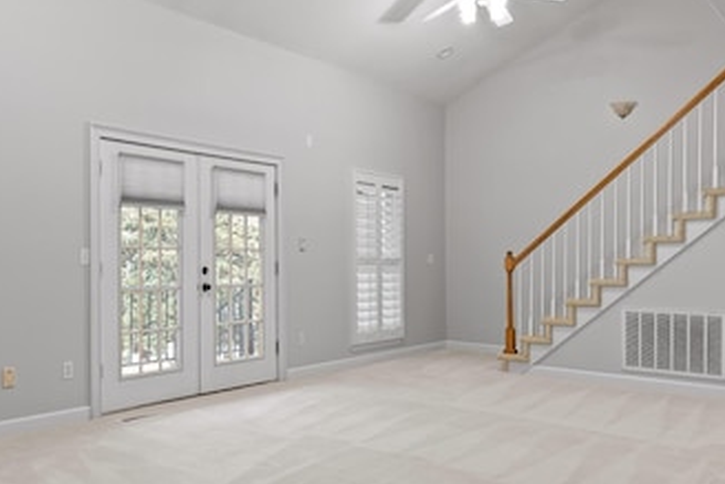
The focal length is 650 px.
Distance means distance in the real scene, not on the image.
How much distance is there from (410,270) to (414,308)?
459mm

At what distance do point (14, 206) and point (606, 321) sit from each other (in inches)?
203

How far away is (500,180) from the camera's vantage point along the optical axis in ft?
26.4

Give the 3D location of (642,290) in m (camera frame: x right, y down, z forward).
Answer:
(2.51, 0.45, 6.17)

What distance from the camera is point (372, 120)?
24.1 ft

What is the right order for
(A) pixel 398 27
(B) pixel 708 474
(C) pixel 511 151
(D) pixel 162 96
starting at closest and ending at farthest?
(B) pixel 708 474, (D) pixel 162 96, (A) pixel 398 27, (C) pixel 511 151

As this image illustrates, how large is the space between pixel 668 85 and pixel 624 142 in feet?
2.23

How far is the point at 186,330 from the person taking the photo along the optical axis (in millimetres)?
5253

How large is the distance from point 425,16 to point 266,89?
1697 mm

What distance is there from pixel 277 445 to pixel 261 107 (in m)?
3.27

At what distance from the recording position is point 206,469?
136 inches

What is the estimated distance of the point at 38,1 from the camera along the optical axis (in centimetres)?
435

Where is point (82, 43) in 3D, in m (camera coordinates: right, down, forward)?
(-2.03, -1.43, 4.61)

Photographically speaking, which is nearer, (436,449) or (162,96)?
(436,449)

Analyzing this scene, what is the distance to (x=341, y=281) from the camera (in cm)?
683

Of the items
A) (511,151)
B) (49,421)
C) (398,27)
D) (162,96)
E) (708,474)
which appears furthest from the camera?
(511,151)

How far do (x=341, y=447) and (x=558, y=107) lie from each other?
5.19m

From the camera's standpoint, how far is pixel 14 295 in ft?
13.7

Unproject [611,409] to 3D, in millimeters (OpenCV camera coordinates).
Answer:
(1876, 1288, 5138)

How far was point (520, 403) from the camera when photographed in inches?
208

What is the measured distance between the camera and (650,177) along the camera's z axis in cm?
684

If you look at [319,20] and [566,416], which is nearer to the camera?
[566,416]
